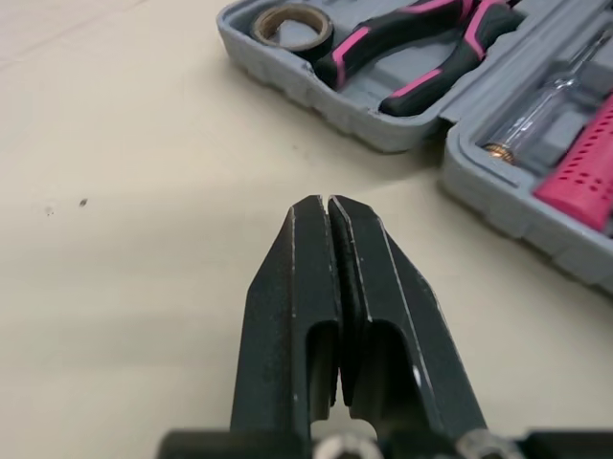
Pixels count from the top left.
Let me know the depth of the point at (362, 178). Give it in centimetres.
16.1 cm

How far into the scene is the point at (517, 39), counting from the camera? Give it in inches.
6.9 in

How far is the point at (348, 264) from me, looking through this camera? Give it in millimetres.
67 mm

